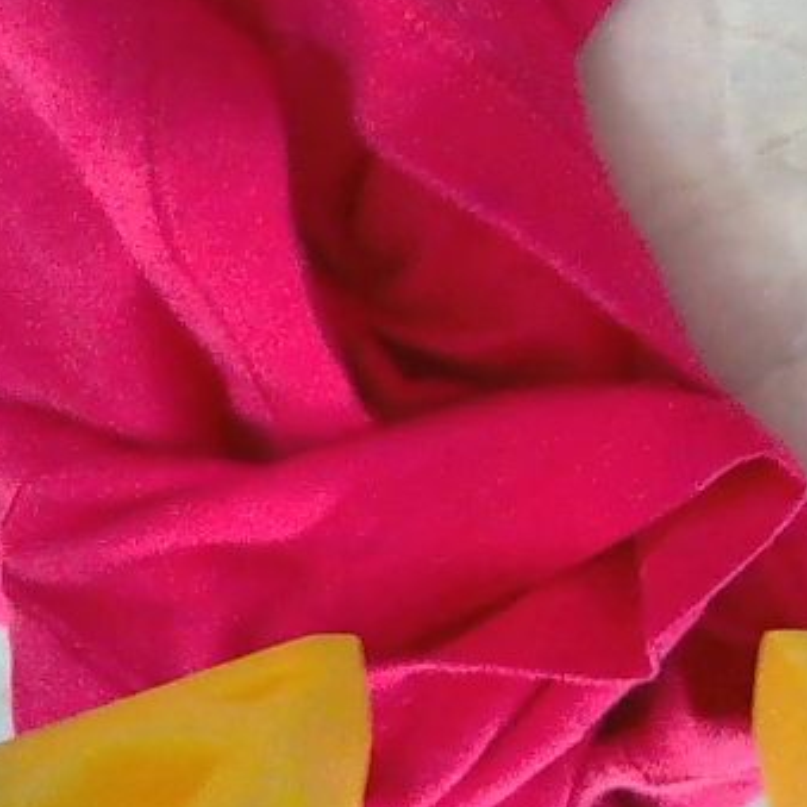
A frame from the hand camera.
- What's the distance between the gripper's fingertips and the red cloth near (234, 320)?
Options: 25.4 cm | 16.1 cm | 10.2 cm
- 10.2 cm
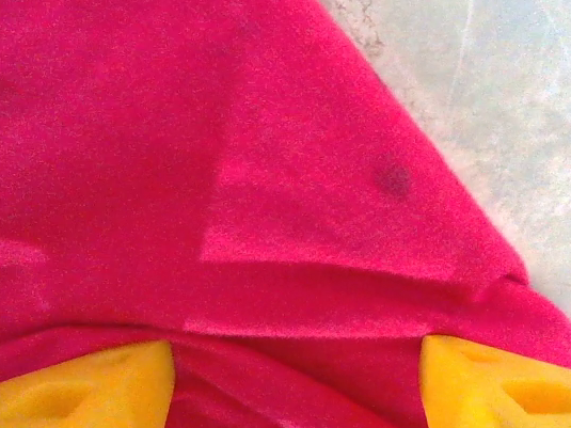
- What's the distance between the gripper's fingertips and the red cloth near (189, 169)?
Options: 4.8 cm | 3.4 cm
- 4.8 cm
